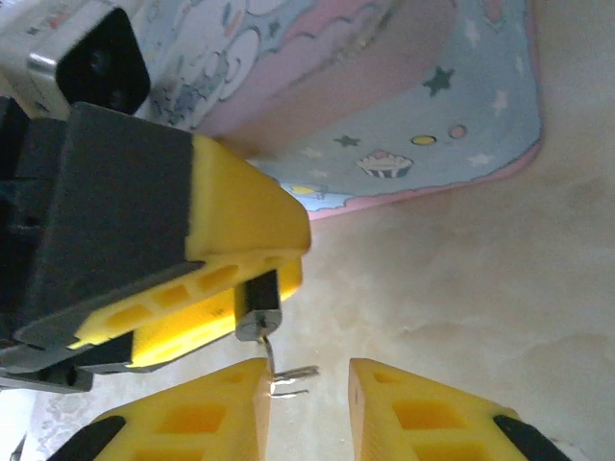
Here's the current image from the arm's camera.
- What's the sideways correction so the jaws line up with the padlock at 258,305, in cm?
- 1.5cm to the left
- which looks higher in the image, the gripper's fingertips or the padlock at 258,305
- the padlock at 258,305
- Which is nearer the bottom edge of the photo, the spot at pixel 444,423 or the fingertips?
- the spot at pixel 444,423
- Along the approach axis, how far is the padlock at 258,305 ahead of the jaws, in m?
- 0.022m
